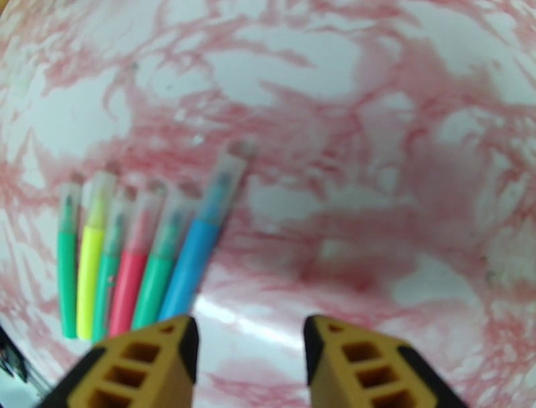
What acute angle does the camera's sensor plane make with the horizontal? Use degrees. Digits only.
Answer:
10
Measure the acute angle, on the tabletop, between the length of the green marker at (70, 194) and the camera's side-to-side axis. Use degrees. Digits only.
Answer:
81
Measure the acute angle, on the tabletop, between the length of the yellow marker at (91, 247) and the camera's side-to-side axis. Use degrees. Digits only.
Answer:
74
